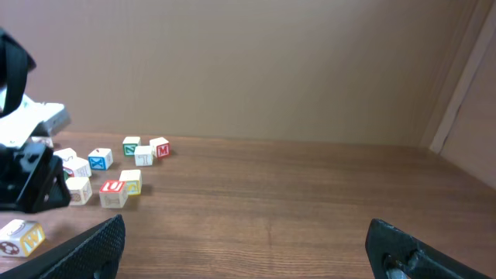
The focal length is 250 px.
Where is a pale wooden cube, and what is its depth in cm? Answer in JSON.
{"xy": [23, 233], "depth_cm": 28.6}
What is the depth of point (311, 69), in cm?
58.8
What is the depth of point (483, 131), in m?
0.560
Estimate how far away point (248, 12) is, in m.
0.531
